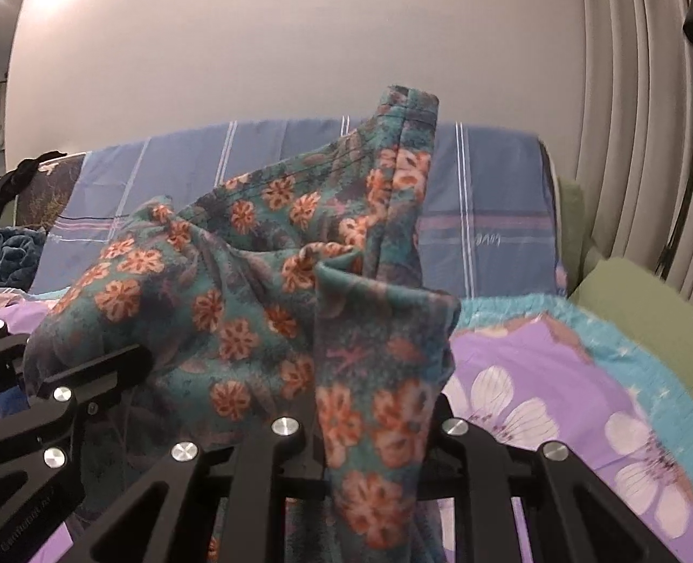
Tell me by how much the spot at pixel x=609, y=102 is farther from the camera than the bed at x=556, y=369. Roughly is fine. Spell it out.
Twelve inches.
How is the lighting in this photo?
Soft indoor lighting, fairly even
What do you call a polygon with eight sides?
An octagon
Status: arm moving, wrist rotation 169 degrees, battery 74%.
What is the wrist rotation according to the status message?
169 degrees
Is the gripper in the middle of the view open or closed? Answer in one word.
Closed
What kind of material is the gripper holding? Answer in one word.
Fabric
